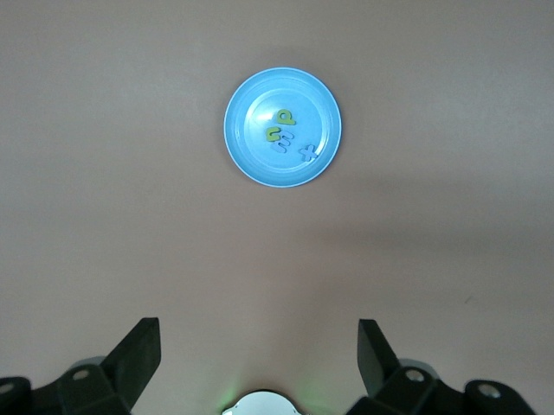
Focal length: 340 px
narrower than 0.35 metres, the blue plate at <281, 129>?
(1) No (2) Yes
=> 2
